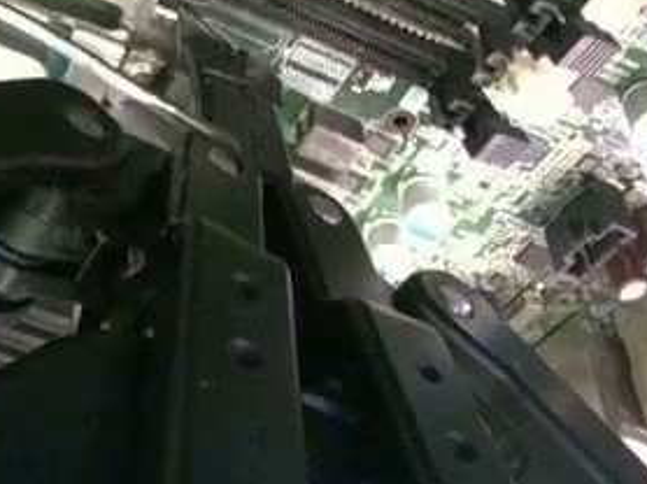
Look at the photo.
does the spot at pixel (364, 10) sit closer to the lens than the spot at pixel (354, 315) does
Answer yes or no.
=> No
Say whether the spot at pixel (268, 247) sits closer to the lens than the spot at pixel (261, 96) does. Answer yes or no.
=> Yes
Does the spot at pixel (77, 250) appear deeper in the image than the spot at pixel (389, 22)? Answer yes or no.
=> No
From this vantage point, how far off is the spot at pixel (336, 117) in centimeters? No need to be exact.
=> 16 centimeters
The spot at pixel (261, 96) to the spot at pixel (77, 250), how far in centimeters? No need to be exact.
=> 5 centimeters
